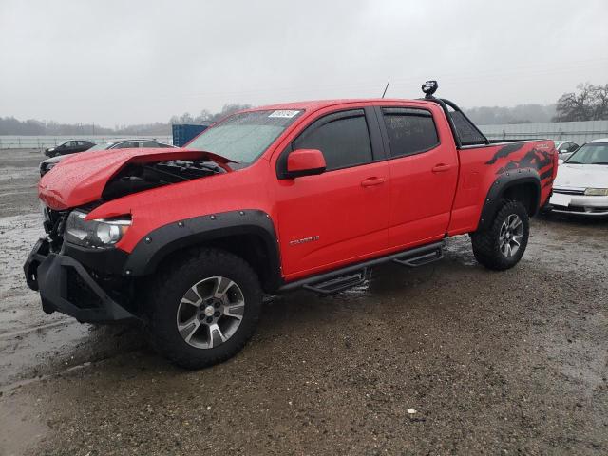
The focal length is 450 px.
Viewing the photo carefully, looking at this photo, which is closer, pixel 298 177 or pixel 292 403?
pixel 292 403

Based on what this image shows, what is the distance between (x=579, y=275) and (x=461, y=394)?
317 cm

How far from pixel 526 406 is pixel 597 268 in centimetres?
350

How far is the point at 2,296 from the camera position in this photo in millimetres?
4656

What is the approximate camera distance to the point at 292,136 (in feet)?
11.3

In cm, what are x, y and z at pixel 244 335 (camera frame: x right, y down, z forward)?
(-43, 79, 331)

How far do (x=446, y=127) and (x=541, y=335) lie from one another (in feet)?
6.92

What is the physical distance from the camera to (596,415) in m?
2.63

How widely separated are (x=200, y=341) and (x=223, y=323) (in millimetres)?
203

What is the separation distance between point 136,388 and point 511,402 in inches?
93.9

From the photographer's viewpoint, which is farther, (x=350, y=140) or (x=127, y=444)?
(x=350, y=140)

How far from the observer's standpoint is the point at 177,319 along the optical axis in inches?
117

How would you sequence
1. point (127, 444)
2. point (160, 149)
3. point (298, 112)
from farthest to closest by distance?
1. point (298, 112)
2. point (160, 149)
3. point (127, 444)

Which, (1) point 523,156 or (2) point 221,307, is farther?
(1) point 523,156

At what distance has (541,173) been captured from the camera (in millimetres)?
5344

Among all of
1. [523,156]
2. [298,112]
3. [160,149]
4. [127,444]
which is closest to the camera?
[127,444]

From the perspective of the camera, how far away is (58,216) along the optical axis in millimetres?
3320

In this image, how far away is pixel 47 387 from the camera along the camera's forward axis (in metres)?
3.01

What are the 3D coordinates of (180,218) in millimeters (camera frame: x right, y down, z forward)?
(-795, -64, 2920)

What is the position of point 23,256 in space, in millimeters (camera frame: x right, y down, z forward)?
(-3805, 380, 6125)

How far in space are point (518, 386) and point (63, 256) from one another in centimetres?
304

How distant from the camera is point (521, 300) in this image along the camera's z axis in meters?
4.39

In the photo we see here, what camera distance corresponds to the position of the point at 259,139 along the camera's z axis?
3.60 m
